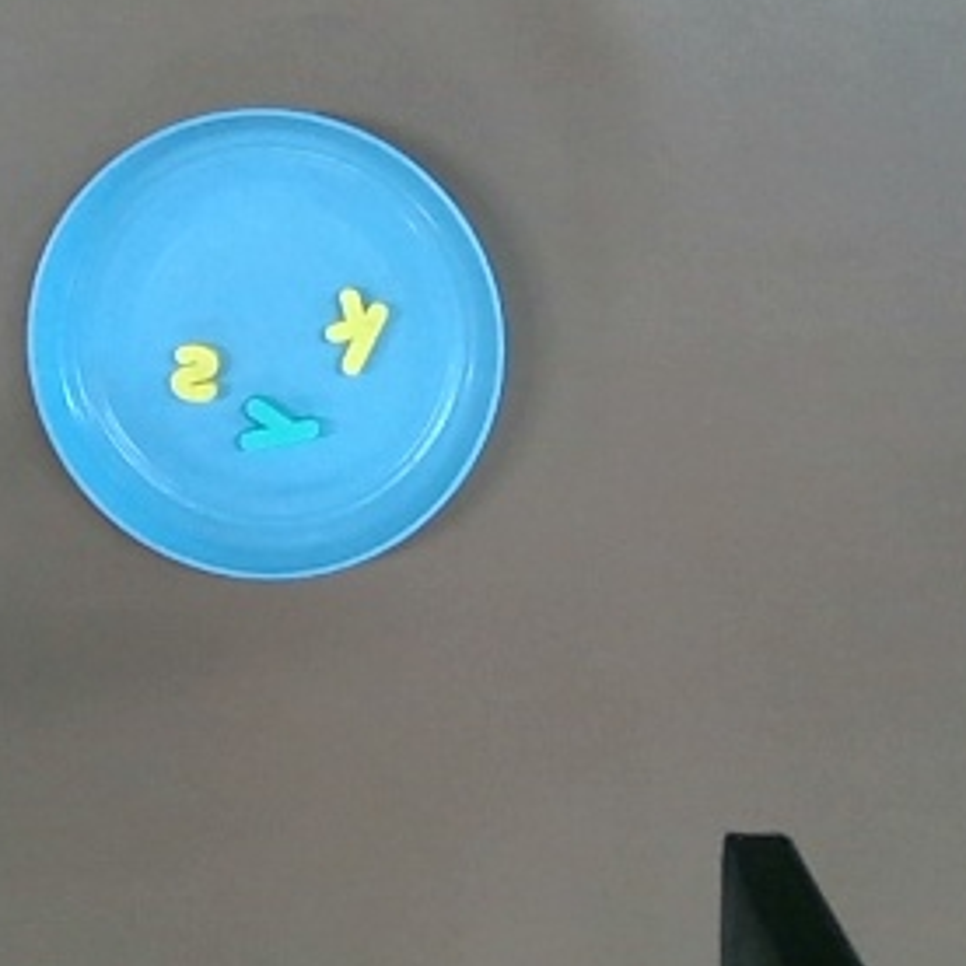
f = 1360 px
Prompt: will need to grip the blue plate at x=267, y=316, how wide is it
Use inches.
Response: 7.7 in, roughly.

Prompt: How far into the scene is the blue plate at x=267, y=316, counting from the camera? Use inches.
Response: About 22.7 in.

